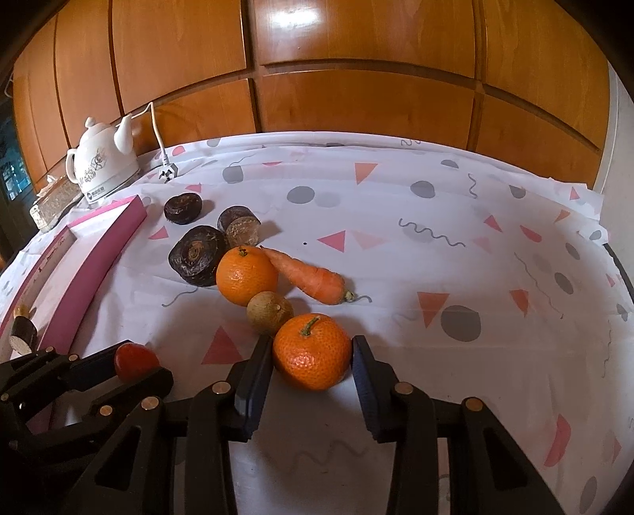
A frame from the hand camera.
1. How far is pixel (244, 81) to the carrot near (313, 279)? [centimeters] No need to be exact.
About 41 cm.
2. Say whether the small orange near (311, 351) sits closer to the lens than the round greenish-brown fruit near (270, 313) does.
Yes.
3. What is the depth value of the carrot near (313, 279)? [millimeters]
About 148 mm.
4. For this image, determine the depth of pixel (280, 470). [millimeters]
About 85 mm.
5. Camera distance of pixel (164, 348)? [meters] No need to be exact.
About 0.13 m.
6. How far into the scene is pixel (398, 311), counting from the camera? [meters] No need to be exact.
About 0.15 m.
